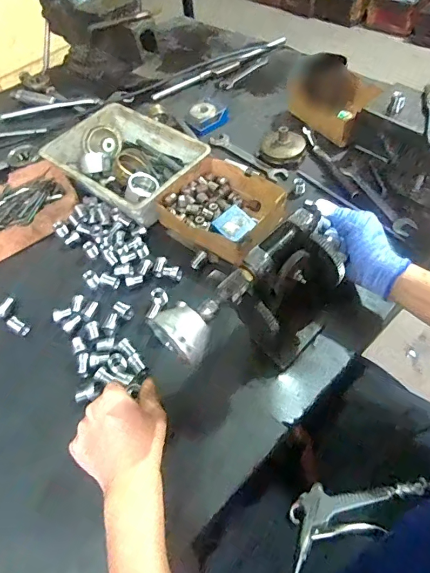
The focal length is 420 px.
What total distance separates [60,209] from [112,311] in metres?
0.207

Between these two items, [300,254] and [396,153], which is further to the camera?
[396,153]

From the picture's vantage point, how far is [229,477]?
46.3cm

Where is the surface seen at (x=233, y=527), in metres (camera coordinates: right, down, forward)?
(0.023, 0.284, 0.532)

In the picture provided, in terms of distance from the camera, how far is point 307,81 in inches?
30.85

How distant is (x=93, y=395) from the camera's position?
49.4 cm

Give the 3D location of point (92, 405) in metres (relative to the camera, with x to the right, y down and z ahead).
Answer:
(-0.116, 0.111, 0.412)

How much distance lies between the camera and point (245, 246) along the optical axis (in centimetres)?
56.2

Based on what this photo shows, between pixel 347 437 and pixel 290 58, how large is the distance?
0.827m

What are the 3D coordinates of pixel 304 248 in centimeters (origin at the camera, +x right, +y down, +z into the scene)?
(9.0, -4.0, 41.8)

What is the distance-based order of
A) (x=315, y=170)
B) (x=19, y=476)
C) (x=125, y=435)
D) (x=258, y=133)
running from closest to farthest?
(x=125, y=435)
(x=19, y=476)
(x=315, y=170)
(x=258, y=133)

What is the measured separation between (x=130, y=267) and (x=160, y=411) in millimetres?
232

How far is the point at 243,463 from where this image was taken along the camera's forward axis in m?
0.468

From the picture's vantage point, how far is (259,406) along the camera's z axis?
0.483 meters

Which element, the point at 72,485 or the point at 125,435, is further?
the point at 72,485

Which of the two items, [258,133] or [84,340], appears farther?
[258,133]

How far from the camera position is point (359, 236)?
1.584 ft

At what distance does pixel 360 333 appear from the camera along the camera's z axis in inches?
21.13

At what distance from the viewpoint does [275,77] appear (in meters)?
0.931

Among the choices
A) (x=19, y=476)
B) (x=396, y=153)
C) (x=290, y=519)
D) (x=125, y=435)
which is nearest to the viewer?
(x=125, y=435)

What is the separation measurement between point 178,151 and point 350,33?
228.1 centimetres

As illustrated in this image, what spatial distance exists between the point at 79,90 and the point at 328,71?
0.597 meters

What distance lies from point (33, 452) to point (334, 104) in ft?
2.529
